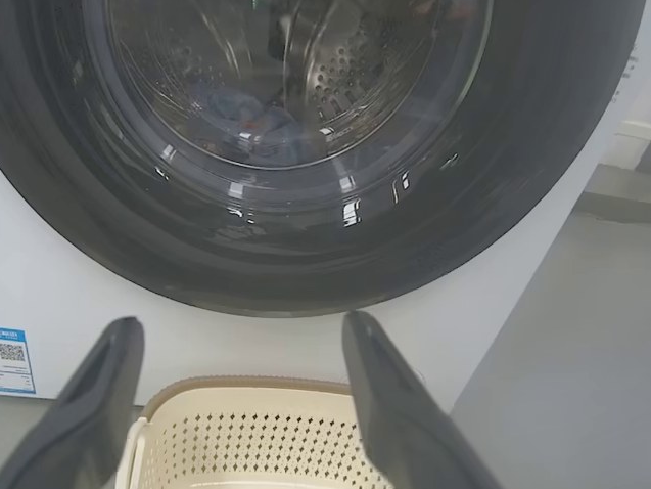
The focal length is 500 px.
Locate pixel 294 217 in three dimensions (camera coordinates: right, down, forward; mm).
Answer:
(-27, -22, 419)

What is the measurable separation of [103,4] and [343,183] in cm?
23.0

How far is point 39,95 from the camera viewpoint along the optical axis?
31.9 cm

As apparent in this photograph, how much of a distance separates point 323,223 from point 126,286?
0.194m

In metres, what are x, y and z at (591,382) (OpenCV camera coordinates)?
(0.402, 0.211, 0.818)

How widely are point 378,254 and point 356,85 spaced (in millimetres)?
136

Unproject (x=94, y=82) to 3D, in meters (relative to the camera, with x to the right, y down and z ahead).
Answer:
(-0.171, -0.121, 0.350)

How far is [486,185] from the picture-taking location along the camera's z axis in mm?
397

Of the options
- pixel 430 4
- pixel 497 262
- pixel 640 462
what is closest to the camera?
pixel 430 4

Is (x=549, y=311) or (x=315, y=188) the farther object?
(x=549, y=311)

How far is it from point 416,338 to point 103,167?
0.353 m

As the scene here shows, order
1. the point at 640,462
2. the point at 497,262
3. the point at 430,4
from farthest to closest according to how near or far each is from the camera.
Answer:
the point at 640,462 > the point at 497,262 > the point at 430,4

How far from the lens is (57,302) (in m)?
0.444

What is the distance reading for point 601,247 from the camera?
1228mm

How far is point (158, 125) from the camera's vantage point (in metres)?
0.389

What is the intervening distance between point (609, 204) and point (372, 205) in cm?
118.5

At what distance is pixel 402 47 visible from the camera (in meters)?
0.380

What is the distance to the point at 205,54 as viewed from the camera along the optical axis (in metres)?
0.370

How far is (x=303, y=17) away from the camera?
1.203 feet

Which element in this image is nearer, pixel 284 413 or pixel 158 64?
pixel 158 64

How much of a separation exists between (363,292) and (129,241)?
199 mm

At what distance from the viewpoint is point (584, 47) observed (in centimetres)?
35.1

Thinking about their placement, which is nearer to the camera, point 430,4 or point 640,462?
point 430,4
